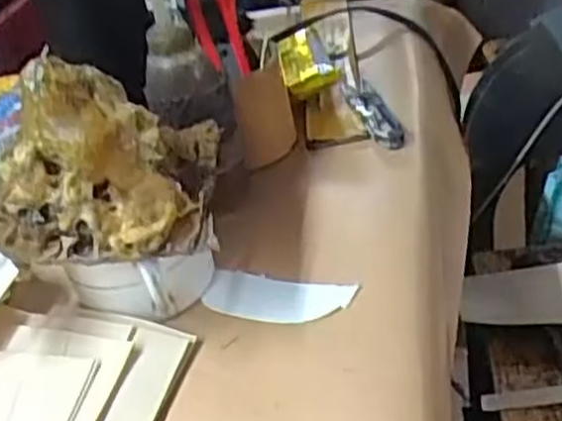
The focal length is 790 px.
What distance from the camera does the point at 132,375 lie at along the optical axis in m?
0.424

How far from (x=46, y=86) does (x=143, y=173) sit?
0.212ft

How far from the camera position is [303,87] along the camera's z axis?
611 millimetres

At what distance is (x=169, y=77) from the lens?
49.6 cm

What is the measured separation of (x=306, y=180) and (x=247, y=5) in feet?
0.985

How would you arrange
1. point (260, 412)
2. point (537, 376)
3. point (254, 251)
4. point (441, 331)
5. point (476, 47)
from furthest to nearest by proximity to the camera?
point (476, 47)
point (537, 376)
point (254, 251)
point (441, 331)
point (260, 412)

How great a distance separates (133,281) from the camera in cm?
44.7

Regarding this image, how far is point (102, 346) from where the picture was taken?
1.412 ft

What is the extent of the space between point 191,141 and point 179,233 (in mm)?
79

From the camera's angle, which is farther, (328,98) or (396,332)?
(328,98)

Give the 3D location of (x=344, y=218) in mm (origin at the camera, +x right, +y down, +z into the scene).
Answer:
(42, 5, 522)

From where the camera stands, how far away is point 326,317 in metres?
0.443

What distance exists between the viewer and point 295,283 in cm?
46.7

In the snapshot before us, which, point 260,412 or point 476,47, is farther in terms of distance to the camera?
point 476,47

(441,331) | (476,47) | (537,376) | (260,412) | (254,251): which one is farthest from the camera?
(476,47)

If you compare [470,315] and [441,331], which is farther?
[470,315]

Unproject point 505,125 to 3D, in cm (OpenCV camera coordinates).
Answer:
(20.5, -7.8, 71.2)

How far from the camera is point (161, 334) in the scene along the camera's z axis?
0.444 metres

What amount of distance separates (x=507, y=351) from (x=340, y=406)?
25.5cm

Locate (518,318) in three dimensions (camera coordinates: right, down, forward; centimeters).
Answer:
(18.6, 8.4, 60.9)

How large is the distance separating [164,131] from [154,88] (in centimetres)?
4.6

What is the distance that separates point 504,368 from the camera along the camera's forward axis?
59.1cm

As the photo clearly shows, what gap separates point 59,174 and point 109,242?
4.6cm
